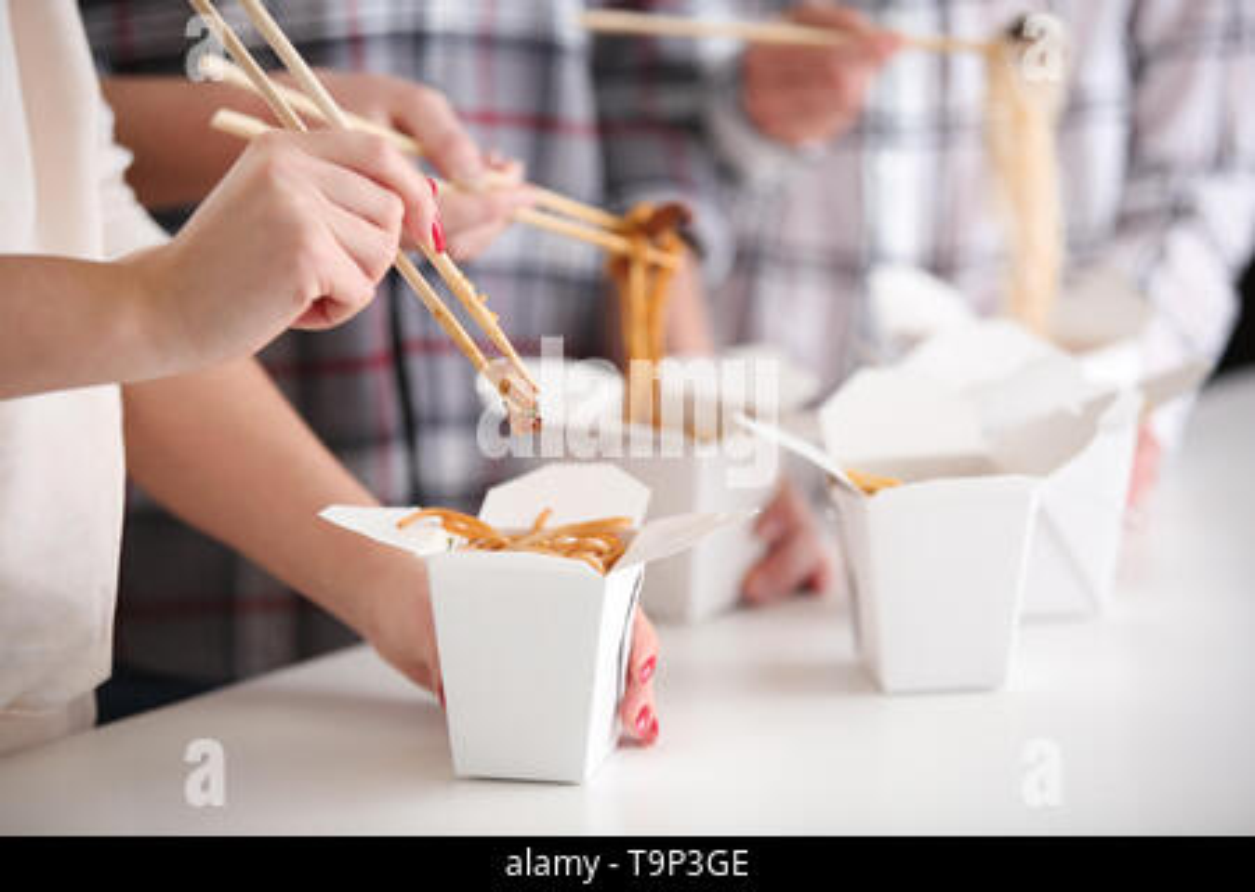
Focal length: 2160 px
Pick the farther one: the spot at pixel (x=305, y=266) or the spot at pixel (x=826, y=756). the spot at pixel (x=826, y=756)
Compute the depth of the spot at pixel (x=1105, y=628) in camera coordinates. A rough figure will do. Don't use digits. one hundred eleven centimetres
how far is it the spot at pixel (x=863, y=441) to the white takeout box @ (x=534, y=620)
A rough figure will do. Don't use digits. twenty-six centimetres
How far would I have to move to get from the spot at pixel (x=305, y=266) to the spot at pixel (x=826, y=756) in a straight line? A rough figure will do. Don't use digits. thirty-two centimetres
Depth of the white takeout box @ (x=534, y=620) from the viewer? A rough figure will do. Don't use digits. eighty-six centimetres
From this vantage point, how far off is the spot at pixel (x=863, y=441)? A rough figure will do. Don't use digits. one hundred six centimetres
